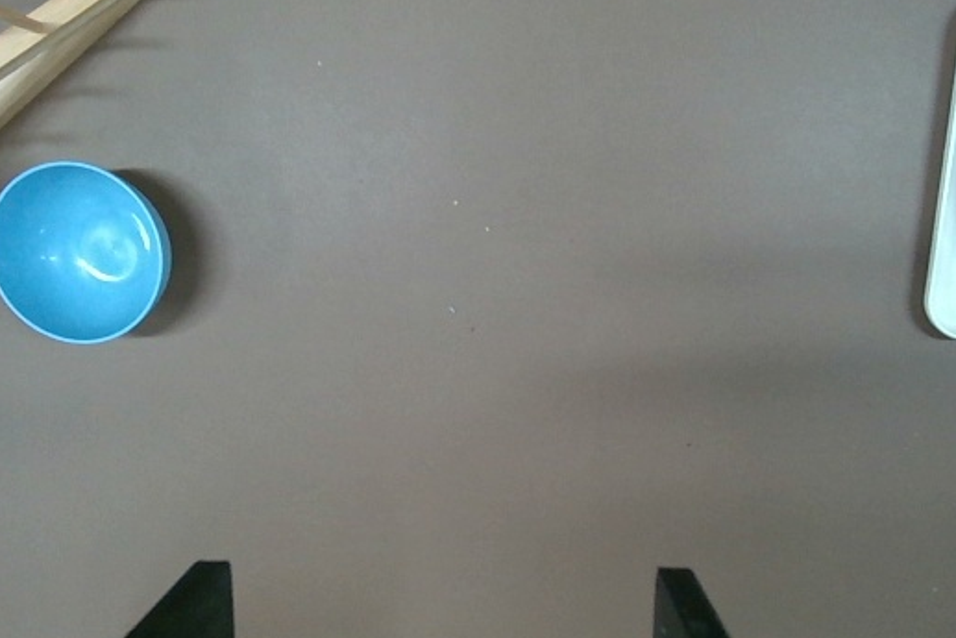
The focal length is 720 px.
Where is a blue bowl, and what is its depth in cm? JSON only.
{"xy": [80, 256], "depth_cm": 56.7}
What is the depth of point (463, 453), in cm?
60.4
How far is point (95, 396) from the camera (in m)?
0.603
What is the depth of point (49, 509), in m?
0.622
